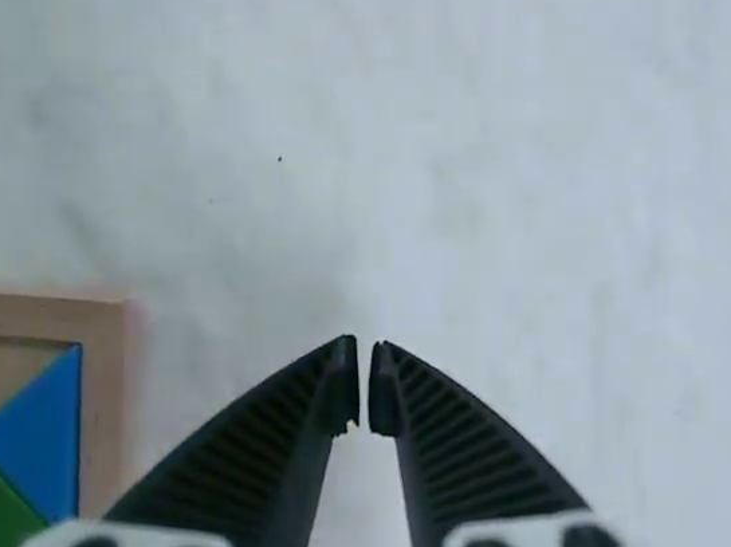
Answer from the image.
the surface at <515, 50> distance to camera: 0.135 metres
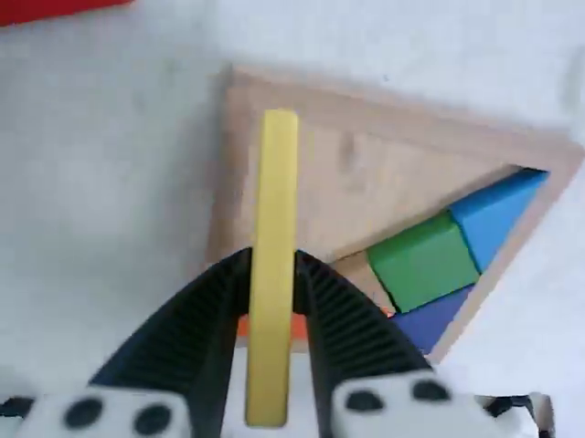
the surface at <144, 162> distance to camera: 0.135 metres
